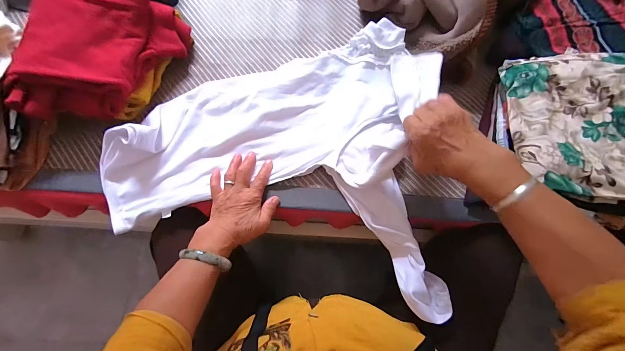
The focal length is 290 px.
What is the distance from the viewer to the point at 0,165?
44.9 cm

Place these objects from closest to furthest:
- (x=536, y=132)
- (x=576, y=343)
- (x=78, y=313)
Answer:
(x=576, y=343), (x=536, y=132), (x=78, y=313)

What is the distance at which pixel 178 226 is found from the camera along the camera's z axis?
516 mm

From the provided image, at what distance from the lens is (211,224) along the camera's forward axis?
1.436 ft

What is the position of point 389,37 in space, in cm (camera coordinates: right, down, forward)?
(14.3, -25.6, 53.7)

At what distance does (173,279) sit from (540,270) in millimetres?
413

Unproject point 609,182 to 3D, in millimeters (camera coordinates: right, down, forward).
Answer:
(380, 10, 369)

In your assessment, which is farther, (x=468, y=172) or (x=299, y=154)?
(x=299, y=154)

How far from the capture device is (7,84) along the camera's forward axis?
440mm

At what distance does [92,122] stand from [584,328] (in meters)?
0.721

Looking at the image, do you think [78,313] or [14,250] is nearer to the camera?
[14,250]

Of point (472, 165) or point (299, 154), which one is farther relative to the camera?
point (299, 154)

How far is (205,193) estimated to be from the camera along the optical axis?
48.2 centimetres

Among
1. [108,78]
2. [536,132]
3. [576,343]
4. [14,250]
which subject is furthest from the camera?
[14,250]

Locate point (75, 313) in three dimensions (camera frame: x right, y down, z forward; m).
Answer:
(-0.757, 0.440, 0.921)

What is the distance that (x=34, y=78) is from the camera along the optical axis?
42.5 centimetres

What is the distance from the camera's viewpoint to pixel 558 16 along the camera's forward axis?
51.3 cm

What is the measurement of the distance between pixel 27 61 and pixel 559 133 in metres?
0.771

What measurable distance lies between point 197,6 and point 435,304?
74.3cm

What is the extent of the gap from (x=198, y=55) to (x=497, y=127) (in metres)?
0.575

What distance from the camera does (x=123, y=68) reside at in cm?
47.4

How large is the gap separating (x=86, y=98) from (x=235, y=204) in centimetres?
29.9

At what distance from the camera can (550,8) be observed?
0.520 m
